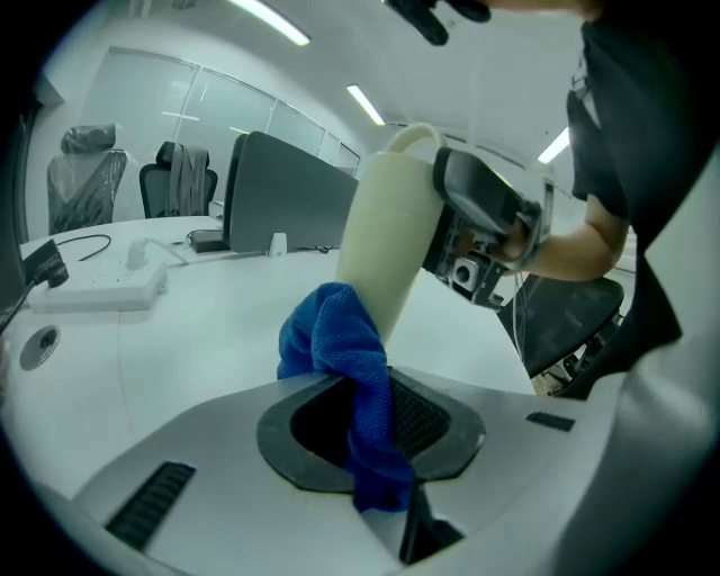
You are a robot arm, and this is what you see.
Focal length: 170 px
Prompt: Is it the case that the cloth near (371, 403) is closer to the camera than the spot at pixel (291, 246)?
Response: Yes

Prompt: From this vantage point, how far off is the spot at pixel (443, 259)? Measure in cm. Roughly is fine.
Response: 17 cm.

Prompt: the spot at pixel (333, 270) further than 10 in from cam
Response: Yes

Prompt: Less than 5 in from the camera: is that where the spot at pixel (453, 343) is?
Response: No

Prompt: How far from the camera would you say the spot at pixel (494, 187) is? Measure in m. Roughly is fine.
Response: Roughly 0.07 m.

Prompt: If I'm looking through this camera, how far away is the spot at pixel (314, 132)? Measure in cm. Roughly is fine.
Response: It's 225 cm away.

